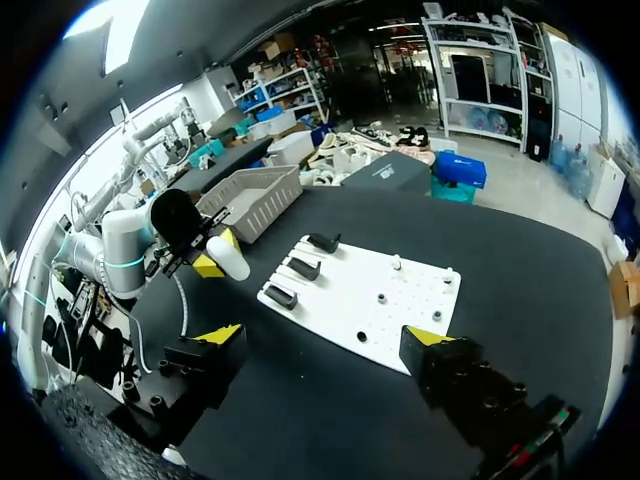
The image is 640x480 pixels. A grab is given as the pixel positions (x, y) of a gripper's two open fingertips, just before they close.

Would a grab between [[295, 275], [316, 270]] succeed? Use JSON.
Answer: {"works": false, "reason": "finger_hits_object"}

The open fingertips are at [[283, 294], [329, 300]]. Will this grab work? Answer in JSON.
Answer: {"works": false, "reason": "misses"}

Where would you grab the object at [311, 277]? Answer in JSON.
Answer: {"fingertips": [[300, 283], [314, 263]]}

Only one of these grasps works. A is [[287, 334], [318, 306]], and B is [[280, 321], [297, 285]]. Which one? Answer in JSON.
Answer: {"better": "B", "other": "misses"}

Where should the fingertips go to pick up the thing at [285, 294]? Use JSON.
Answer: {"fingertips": [[278, 312], [293, 291]]}

